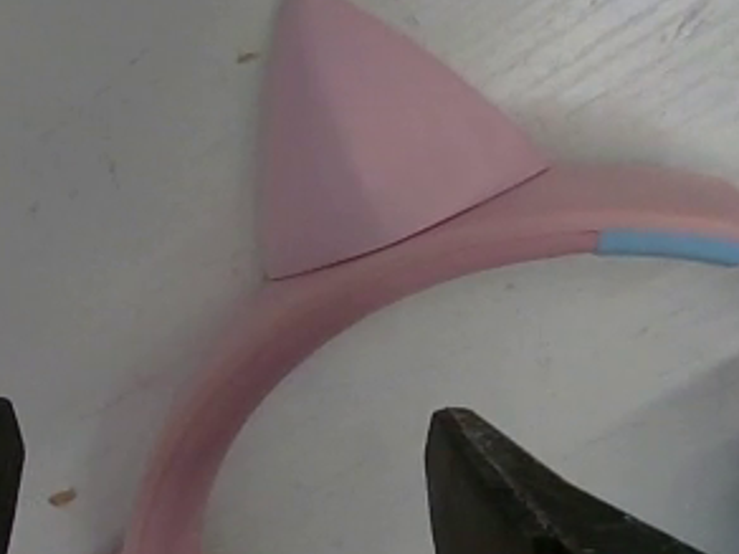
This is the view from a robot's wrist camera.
Query: Where in the image do you see the pink headband, and how far from the camera (in mm)?
Result: (223,438), 198 mm
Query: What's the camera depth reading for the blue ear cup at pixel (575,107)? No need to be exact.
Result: I don't see the blue ear cup anywhere in the frame.
